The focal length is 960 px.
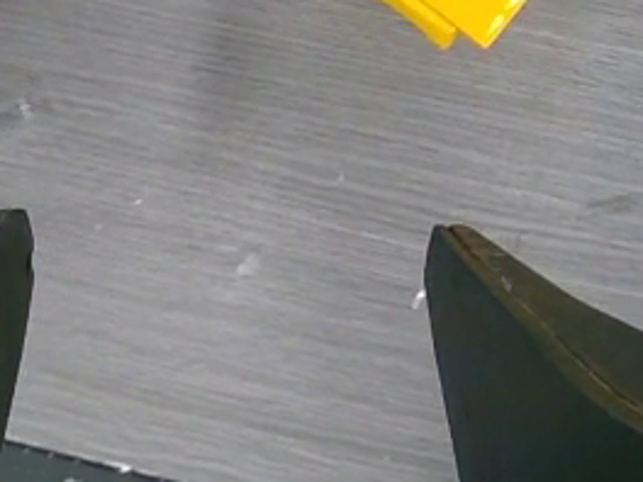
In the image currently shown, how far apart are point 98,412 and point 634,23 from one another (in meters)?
0.248

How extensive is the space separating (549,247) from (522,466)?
0.860 ft

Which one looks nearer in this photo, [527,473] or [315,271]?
[527,473]

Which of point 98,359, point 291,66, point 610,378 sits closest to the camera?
point 610,378

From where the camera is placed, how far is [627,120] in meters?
0.348

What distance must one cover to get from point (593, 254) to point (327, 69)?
119 mm

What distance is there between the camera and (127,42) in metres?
0.341

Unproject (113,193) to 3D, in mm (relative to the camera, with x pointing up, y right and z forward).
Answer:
(18, -79, 355)

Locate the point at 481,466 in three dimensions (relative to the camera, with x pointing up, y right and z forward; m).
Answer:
(-0.028, 0.019, 0.124)

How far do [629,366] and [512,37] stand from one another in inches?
10.44

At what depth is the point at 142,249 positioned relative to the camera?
1.184 feet

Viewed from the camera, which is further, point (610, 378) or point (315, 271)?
point (315, 271)

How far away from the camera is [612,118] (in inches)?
13.70

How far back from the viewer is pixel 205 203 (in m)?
0.356

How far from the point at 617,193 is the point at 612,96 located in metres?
0.036

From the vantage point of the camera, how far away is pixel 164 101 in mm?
347

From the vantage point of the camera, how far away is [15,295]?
0.463 feet

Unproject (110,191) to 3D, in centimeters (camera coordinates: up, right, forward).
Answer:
(1.9, -8.0, 35.5)

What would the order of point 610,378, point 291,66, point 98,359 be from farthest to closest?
point 98,359 > point 291,66 > point 610,378

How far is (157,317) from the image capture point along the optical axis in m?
0.368

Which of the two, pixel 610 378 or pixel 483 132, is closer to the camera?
pixel 610 378

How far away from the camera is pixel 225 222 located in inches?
14.10

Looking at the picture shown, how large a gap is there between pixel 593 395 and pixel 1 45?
0.305 meters
